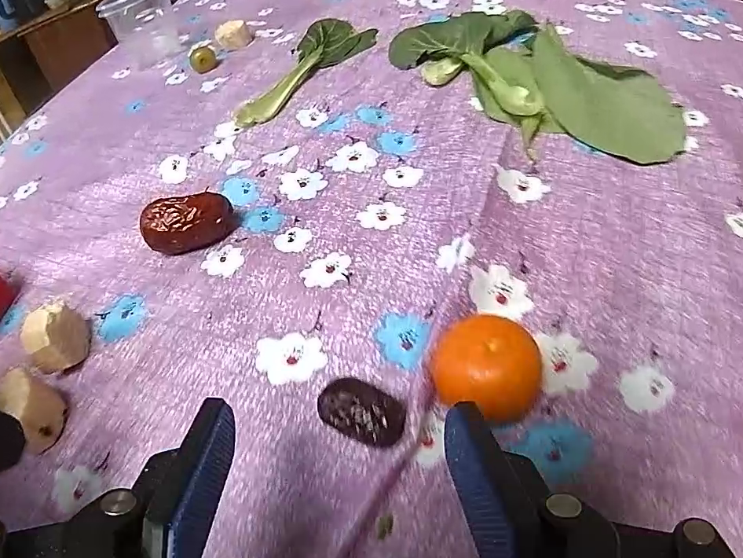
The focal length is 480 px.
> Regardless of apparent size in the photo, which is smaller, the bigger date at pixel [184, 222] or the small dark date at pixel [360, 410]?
small dark date
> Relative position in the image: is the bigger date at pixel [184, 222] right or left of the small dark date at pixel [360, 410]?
left
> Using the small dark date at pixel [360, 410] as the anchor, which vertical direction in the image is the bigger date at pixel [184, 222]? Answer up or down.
up
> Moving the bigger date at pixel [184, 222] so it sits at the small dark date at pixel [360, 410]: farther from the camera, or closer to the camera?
closer
